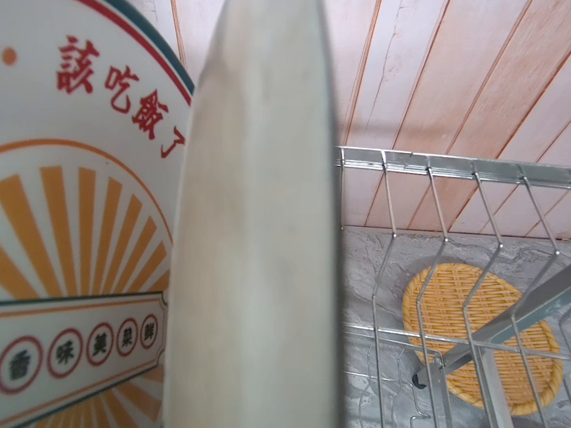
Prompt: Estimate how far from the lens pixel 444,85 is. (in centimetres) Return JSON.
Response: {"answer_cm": 41.8}

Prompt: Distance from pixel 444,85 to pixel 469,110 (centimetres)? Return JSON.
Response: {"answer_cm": 5.2}

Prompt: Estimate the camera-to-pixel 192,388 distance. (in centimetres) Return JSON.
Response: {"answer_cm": 4.3}

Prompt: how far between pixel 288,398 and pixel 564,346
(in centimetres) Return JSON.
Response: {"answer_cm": 59.4}

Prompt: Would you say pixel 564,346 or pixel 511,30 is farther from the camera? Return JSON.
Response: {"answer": "pixel 564,346"}

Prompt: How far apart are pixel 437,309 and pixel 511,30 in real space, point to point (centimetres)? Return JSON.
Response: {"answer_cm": 32.3}

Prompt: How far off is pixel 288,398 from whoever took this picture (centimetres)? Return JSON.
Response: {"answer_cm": 3.9}

